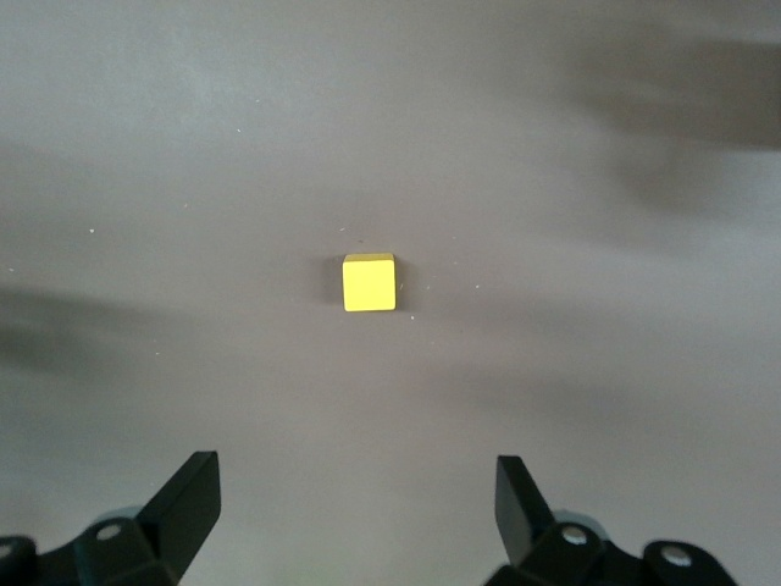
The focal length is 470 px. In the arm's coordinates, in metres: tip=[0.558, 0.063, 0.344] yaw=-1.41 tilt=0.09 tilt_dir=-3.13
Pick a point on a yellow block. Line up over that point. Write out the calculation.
Yellow block: pixel (369, 282)
Where the gripper would land: (383, 292)
Error right in the picture ≈ -0.014 m
Error up in the picture ≈ 0.010 m
Picture right, in the arm's axes = (cos(yaw), sin(yaw)) = (cos(-1.41), sin(-1.41)) = (0.160, -0.987)
Picture up, in the arm's axes = (-sin(yaw), cos(yaw)) = (0.987, 0.160)
Move = error right · picture right + error up · picture up = -0.014 · (0.160, -0.987) + 0.010 · (0.987, 0.160) = (0.008, 0.015) m
New position = tip + move = (0.558, 0.063) + (0.008, 0.015) = (0.566, 0.078) m
Length of the move = √(0.008² + 0.015²) = 0.017 m
Lined up before the move (within 0.02 m)? 0.017 < 0.02, so yes
